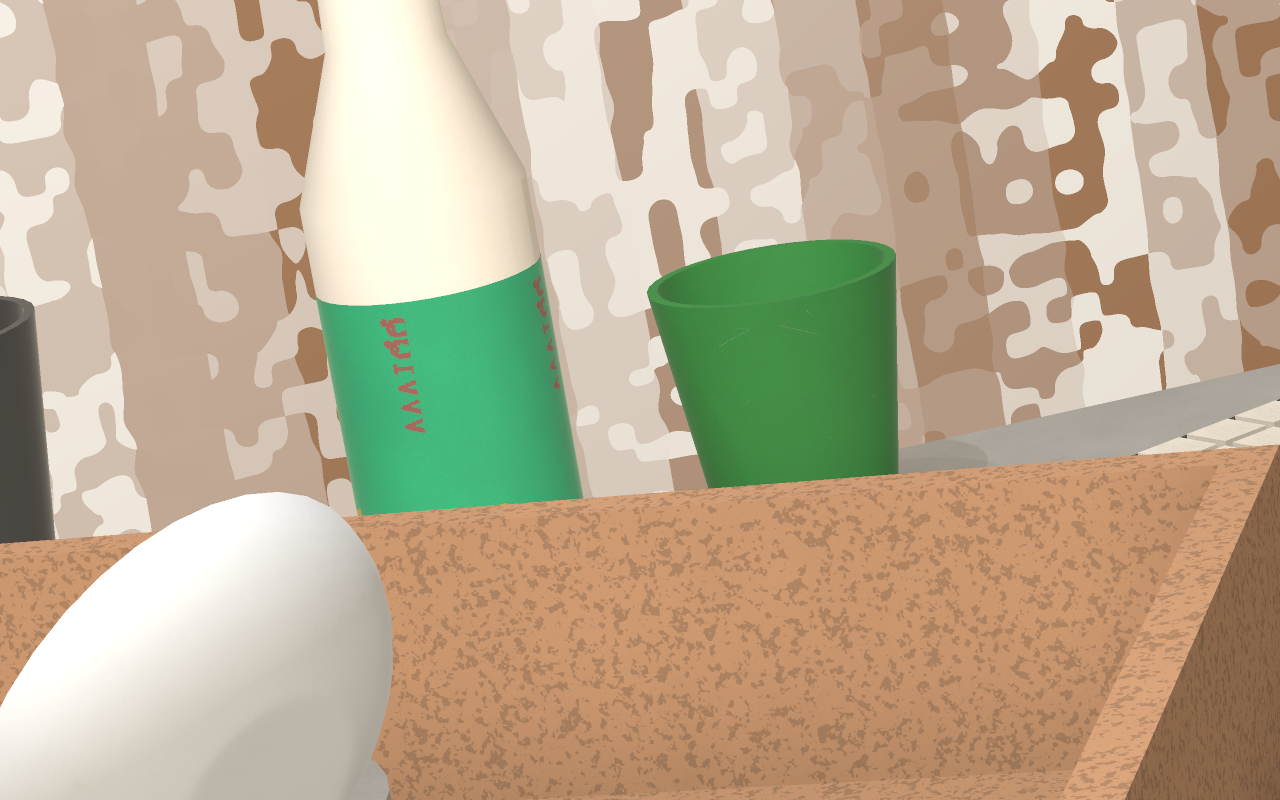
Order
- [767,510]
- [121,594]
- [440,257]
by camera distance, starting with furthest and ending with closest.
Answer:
[440,257], [767,510], [121,594]

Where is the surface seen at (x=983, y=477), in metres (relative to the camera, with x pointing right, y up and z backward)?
(0.080, -0.018, -0.930)

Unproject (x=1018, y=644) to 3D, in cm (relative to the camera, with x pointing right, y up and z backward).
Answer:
(8.8, -5.7, -93.6)

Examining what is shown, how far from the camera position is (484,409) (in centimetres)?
103.5

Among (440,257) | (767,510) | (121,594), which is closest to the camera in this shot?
(121,594)

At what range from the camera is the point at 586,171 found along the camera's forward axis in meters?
1.49

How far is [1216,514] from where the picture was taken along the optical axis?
87.4 cm

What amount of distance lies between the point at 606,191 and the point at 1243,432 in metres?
0.41

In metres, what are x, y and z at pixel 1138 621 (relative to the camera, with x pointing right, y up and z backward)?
(0.115, -0.051, -0.926)

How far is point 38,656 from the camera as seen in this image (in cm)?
73.3

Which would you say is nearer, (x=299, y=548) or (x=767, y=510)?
(x=299, y=548)

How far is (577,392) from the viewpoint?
1510mm

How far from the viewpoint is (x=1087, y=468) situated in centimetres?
92.4

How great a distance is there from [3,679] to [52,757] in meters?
0.29

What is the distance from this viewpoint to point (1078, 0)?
59.87 inches

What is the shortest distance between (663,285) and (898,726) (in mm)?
242

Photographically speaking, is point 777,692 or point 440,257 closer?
point 777,692

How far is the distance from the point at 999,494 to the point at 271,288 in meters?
0.59

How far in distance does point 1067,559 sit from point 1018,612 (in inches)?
0.71

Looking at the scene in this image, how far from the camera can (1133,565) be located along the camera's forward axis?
922 mm

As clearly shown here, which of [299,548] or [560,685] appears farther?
[560,685]

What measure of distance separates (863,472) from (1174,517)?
0.23 meters

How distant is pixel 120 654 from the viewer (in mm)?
733
